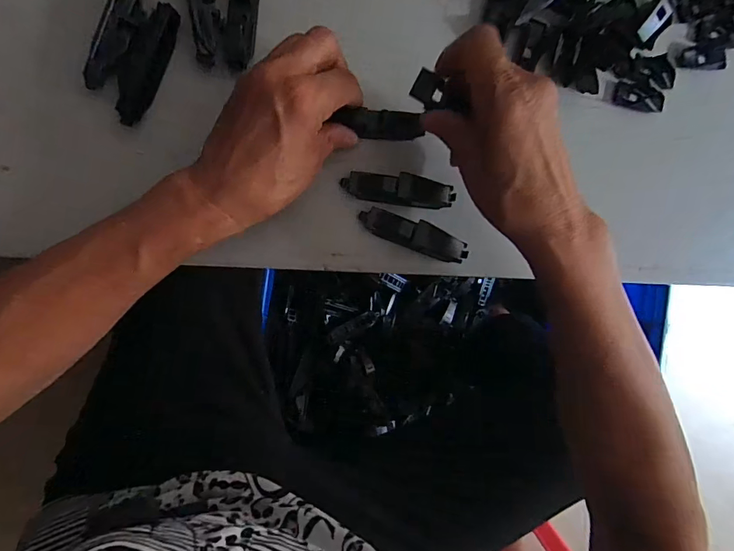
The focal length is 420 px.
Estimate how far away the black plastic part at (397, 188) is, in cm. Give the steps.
Opposite edges: (339, 182), (456, 194)
Actual size ≈ 8.5 cm
Size in the image = sqrt((456 - 339)^2 + (194 - 182)^2) = 118 px
Distance = focal length * actual size / size in the image = 420 * 8.5 / 118 = 30.3 cm
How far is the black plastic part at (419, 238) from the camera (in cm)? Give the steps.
Opposite edges: (359, 213), (468, 255)
Actual size ≈ 8.5 cm
Size in the image = sqrt((468 - 359)^2 + (255 - 213)^2) = 117 px
Distance = focal length * actual size / size in the image = 420 * 8.5 / 117 = 30.5 cm
